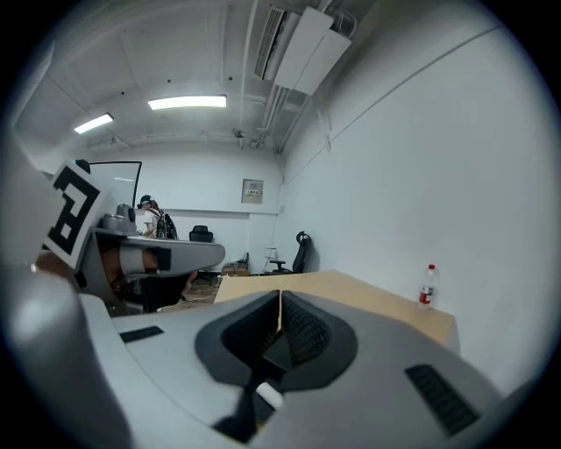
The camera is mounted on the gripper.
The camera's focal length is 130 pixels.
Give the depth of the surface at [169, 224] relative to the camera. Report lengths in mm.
1452 mm.
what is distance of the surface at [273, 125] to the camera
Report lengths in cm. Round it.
229 cm.
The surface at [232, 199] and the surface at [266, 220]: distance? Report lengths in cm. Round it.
91 cm.
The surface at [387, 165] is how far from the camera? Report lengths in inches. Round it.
29 in.
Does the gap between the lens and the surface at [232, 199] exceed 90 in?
Yes.
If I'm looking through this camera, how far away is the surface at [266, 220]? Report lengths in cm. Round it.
311 cm.
